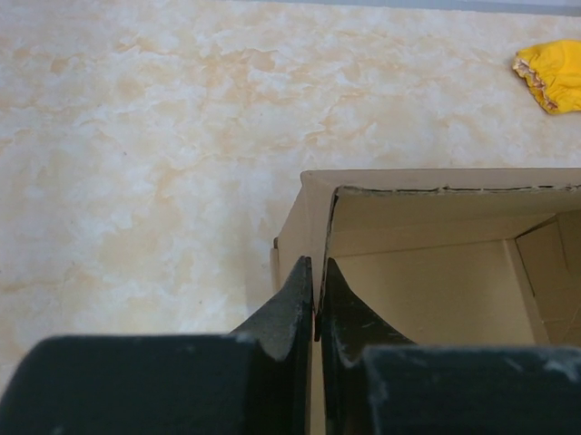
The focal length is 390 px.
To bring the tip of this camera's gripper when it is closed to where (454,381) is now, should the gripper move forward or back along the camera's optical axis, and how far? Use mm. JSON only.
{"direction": "back", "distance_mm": 118}

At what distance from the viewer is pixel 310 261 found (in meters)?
0.14

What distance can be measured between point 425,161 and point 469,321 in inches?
6.55

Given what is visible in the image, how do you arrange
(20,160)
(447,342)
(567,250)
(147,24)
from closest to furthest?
(567,250) → (447,342) → (20,160) → (147,24)

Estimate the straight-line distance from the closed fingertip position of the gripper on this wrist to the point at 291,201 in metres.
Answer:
0.24

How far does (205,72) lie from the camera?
41.5 cm

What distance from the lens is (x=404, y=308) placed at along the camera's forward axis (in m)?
0.35

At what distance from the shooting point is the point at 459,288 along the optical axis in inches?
14.22

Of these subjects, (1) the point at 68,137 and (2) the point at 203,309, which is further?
(1) the point at 68,137

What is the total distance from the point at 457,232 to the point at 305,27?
11.17 inches

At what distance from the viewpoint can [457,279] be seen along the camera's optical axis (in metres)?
0.36

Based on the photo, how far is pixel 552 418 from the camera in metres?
0.03

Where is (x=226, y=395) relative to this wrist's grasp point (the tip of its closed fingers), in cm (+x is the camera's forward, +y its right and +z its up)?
(-11.8, -1.6, 0.5)

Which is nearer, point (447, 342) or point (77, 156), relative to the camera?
point (447, 342)

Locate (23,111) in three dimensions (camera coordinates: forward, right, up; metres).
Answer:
(0.388, -0.254, 0.101)

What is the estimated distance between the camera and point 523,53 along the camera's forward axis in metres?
0.45

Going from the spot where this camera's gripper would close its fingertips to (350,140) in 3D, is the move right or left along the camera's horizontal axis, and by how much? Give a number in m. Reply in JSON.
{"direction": "right", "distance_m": 0.053}

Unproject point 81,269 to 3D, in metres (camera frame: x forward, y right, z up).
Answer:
(0.351, -0.181, -0.045)

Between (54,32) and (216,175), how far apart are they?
0.748 ft

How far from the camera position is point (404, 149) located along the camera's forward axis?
1.337 feet

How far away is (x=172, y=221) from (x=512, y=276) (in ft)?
1.08

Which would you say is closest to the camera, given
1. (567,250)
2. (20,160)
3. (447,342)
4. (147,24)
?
(567,250)

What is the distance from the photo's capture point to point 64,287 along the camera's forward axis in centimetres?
34.6

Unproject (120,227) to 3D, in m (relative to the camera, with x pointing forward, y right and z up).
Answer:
(0.364, -0.153, -0.009)

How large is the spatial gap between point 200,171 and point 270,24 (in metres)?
0.19

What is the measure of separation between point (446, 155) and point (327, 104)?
139 millimetres

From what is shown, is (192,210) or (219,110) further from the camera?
(219,110)
